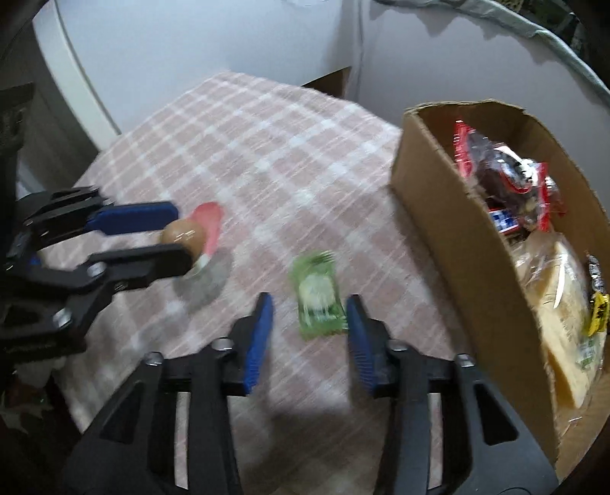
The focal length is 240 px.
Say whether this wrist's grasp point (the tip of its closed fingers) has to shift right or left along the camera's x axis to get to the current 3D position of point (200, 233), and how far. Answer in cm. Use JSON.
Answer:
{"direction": "left", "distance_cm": 5.5}

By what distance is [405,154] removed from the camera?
0.396ft

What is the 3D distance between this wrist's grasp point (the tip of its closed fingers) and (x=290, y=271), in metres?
0.022

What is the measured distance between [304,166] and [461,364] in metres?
0.162

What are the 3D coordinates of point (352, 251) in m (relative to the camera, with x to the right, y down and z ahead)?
(0.028, 0.006, 0.140)

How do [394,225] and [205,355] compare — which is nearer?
[205,355]

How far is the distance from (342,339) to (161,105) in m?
0.400

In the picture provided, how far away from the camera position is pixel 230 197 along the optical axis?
167mm

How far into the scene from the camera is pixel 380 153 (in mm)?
177

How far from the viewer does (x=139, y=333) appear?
12.0 centimetres

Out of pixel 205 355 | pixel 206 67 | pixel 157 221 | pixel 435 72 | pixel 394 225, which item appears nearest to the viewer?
pixel 205 355

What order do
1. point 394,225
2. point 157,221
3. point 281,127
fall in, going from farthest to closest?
point 281,127, point 394,225, point 157,221

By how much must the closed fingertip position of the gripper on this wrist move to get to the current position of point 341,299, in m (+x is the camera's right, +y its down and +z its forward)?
(0.018, -0.004, -0.002)

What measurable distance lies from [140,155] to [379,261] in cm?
27.6

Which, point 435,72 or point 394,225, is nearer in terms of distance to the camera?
point 394,225

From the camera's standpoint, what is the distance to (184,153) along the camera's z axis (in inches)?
7.91

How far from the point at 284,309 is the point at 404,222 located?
9.4cm

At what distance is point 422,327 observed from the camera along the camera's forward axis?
11.5 cm

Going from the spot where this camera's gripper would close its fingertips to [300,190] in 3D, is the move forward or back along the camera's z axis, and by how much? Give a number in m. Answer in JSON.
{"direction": "forward", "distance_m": 0.035}

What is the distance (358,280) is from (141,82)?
40.5 cm

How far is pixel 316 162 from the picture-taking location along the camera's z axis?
176 mm

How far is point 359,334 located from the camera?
9.0 cm

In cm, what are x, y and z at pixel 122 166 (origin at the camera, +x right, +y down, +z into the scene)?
(-22.1, -8.9, 20.9)

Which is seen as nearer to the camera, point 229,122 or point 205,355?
point 205,355

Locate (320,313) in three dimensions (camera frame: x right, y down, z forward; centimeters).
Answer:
(0.7, 3.9, 12.2)

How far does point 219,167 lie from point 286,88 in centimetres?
14.0

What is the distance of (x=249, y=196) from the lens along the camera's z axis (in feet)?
0.542
